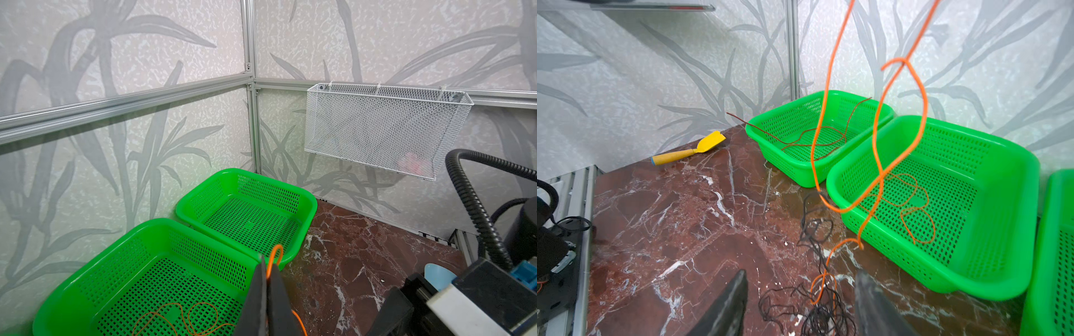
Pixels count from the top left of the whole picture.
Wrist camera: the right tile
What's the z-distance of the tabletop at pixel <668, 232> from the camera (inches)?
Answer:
14.9
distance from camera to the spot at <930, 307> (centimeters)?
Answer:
27.0
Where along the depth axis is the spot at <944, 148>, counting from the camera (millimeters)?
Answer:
468
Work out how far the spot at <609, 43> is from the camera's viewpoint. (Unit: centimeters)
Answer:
46.8
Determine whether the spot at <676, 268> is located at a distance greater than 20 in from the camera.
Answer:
no
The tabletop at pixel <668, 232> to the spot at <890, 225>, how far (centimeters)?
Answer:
43.8
